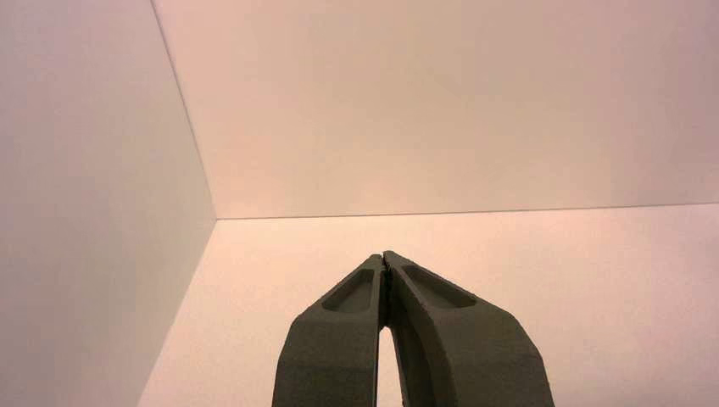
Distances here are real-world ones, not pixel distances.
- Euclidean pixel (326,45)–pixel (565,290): 530 mm
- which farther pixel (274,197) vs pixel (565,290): pixel (274,197)
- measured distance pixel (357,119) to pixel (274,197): 224 mm
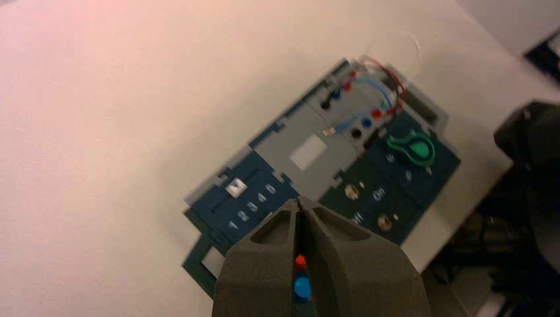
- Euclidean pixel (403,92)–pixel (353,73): 81 mm
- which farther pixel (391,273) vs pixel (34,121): pixel (34,121)
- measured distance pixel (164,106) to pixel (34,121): 181 mm
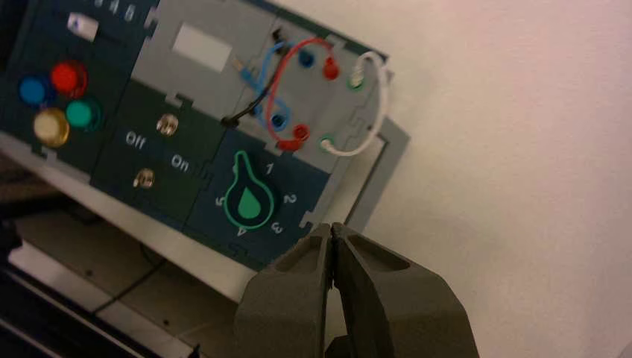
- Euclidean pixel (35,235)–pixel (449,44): 653 mm
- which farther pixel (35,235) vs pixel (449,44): pixel (35,235)
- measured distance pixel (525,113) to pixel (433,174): 116 mm
